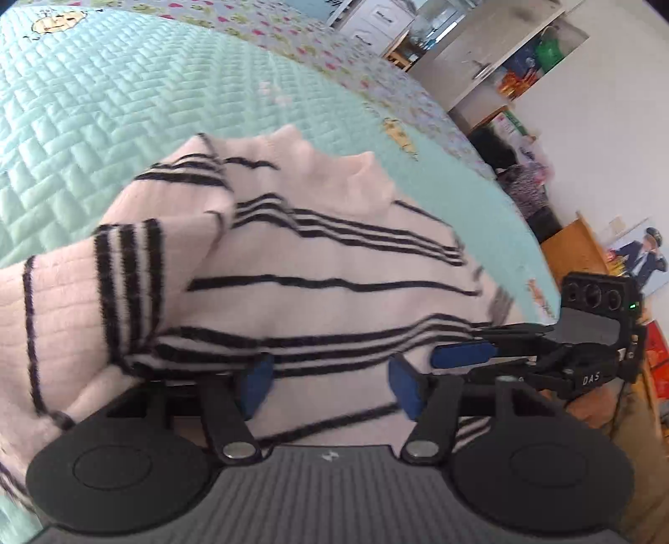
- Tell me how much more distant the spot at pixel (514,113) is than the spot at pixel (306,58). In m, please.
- 1.334 meters
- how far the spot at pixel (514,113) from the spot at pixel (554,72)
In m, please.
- 0.555 meters
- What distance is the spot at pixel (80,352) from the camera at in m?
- 0.072 meters
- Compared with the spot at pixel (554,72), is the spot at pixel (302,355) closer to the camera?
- yes
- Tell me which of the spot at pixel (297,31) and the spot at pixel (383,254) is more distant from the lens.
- the spot at pixel (297,31)
